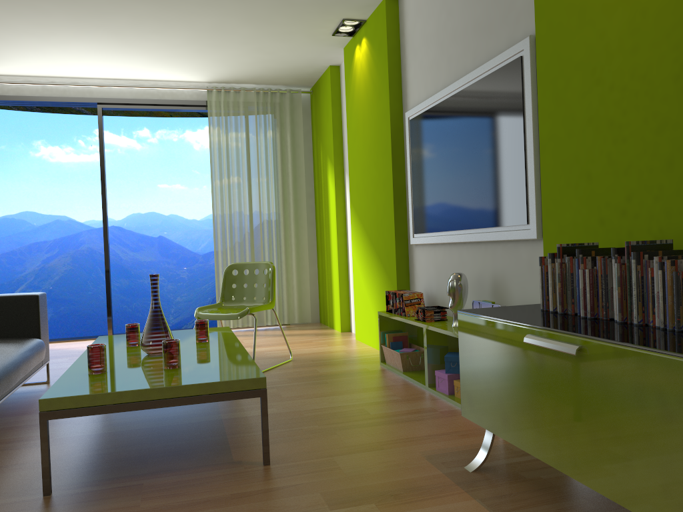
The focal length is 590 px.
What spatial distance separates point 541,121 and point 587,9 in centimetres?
47

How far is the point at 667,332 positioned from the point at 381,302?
3134mm

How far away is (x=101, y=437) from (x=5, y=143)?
10.2 metres

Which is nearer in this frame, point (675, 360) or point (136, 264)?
point (675, 360)

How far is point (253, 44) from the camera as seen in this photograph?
514 centimetres

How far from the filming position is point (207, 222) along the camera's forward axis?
12376 millimetres

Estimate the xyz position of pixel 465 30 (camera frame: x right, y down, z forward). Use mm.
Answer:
(705, -1280, 3353)

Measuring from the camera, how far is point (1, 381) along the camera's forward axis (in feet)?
9.07

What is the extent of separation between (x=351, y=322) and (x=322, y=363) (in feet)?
5.06

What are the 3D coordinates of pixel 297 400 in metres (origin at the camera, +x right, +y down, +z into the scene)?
(-0.25, 0.80, 3.29)

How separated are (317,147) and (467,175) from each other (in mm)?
3351

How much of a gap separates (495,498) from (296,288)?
15.4 feet

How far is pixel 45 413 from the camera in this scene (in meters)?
2.10

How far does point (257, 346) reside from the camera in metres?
5.22

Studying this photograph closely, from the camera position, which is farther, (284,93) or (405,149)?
(284,93)

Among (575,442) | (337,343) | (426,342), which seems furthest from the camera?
(337,343)

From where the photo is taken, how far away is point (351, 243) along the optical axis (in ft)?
17.6

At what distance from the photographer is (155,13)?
14.4ft

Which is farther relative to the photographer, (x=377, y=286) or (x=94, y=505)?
(x=377, y=286)

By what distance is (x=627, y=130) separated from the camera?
206cm

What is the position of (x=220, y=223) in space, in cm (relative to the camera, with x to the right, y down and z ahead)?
(-128, -34, 627)

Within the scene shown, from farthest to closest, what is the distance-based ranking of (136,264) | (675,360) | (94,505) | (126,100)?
(136,264)
(126,100)
(94,505)
(675,360)

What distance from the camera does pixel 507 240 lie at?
2.98 m
